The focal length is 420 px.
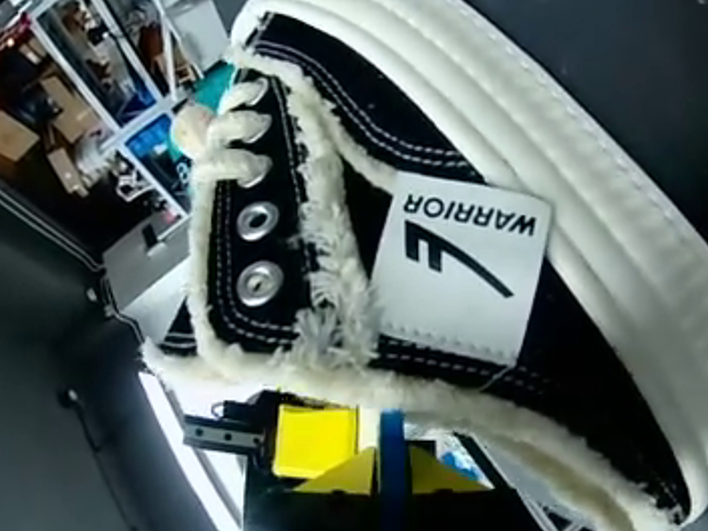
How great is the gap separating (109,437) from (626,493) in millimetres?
3994

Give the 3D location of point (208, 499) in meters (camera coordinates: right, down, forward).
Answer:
(-1.194, 1.836, 2.849)

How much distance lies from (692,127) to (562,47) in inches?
1.47

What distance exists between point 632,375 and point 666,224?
34 millimetres

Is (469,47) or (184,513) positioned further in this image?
(184,513)

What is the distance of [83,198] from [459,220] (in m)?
3.99

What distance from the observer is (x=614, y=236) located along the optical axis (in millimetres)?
75

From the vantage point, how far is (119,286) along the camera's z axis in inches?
141.15

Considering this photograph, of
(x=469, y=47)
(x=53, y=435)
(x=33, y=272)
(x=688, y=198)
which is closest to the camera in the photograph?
(x=688, y=198)

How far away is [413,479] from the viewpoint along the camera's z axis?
0.281 feet

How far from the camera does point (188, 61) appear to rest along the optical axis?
4.439 feet

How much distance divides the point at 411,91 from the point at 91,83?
2.90 m

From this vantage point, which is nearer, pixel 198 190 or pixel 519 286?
pixel 519 286

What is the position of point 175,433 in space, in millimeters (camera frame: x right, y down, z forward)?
(-1473, 1342, 3036)

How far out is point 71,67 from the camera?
184.4 centimetres

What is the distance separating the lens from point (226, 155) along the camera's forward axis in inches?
4.70

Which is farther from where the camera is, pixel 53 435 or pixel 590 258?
pixel 53 435

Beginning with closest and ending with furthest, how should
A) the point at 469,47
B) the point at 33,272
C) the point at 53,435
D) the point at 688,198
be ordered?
the point at 688,198 → the point at 469,47 → the point at 53,435 → the point at 33,272

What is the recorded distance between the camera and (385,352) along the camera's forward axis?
3.33 inches

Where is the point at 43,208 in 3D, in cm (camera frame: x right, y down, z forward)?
(-271.8, -52.9, 293.4)

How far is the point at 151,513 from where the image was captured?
9.202 feet

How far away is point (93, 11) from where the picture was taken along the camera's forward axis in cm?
176.6

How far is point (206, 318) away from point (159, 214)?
417.1 centimetres
